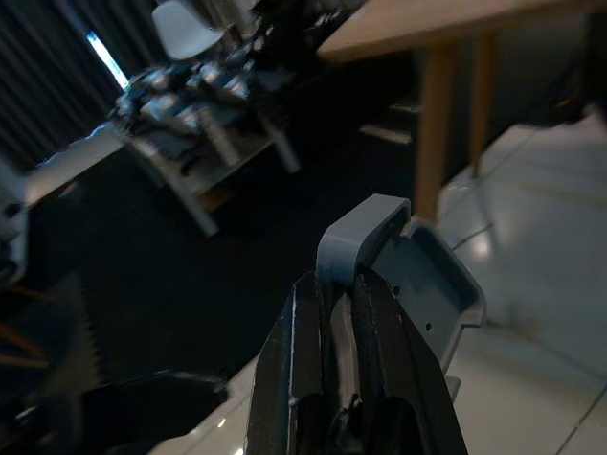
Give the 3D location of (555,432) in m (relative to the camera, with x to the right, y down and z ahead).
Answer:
(0.486, 0.395, 0.760)

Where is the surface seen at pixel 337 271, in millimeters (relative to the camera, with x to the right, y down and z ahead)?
(8, 11, 96)

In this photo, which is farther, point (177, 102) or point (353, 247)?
point (177, 102)

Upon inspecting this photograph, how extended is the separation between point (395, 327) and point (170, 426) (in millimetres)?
182

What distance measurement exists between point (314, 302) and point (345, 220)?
0.132ft

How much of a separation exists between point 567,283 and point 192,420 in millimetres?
1000

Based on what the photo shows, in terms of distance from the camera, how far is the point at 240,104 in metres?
1.35

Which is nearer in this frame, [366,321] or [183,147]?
[366,321]

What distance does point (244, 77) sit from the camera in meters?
1.33

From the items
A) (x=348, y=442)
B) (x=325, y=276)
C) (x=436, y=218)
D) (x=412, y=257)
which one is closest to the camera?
(x=348, y=442)

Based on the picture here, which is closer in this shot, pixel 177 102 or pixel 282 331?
pixel 282 331

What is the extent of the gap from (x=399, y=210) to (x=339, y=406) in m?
0.07

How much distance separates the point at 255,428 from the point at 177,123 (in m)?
1.45

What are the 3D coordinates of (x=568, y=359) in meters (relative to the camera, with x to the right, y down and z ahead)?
(0.565, 0.282, 0.838)

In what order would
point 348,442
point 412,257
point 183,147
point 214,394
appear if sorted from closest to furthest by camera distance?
point 348,442 < point 412,257 < point 214,394 < point 183,147

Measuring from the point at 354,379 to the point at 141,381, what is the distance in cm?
17.7

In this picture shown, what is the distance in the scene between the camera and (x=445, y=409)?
0.07 meters

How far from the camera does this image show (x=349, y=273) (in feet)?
0.31

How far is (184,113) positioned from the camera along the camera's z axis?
52.71 inches

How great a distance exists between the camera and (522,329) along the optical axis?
903 mm

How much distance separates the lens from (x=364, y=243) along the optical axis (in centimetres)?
10.2

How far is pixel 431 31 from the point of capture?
49.6 cm

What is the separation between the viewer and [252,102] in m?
1.27
